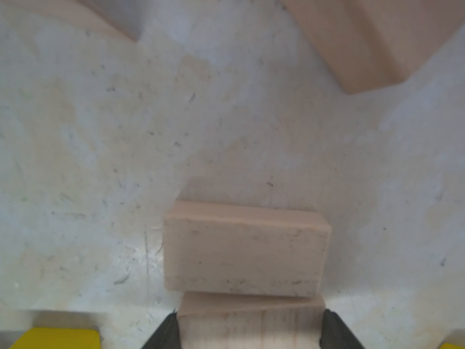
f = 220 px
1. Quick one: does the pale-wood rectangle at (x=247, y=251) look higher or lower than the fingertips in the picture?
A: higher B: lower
A
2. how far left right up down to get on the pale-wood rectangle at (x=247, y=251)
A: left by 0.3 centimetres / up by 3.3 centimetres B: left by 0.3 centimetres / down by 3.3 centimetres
A
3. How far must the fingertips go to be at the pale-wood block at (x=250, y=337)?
1.1 centimetres
